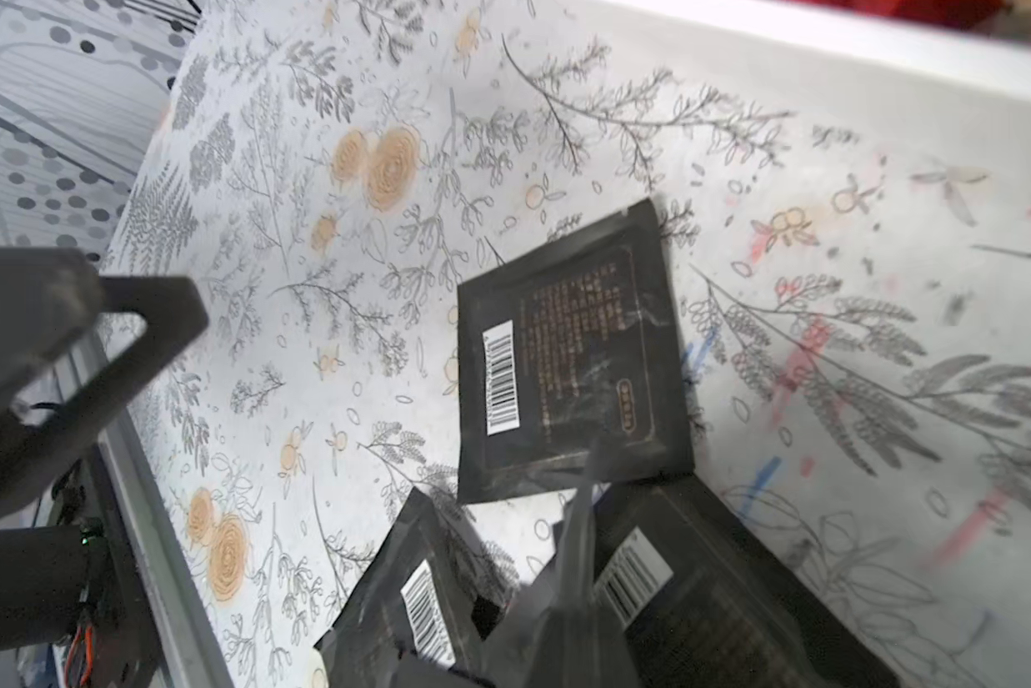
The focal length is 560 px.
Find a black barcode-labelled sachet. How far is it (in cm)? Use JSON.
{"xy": [499, 338], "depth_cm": 20.4}
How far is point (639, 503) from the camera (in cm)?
15.6
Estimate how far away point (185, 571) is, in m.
0.311
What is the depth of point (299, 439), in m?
0.271
